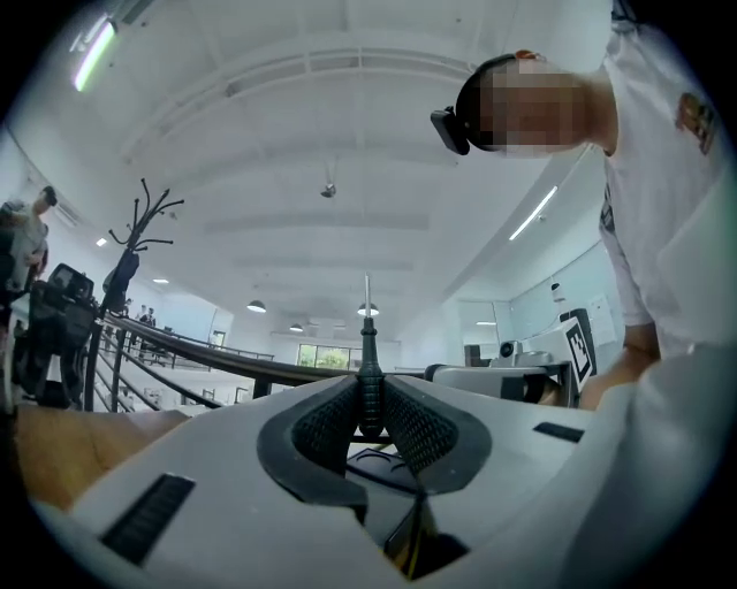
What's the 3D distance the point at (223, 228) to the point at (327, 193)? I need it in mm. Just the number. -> 3071
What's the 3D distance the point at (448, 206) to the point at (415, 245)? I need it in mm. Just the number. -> 1191
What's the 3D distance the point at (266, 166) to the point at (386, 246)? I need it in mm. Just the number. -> 2754
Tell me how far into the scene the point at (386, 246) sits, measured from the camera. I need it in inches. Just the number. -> 148.0
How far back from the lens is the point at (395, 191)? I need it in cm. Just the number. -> 268.0
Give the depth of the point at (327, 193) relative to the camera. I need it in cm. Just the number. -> 194.4
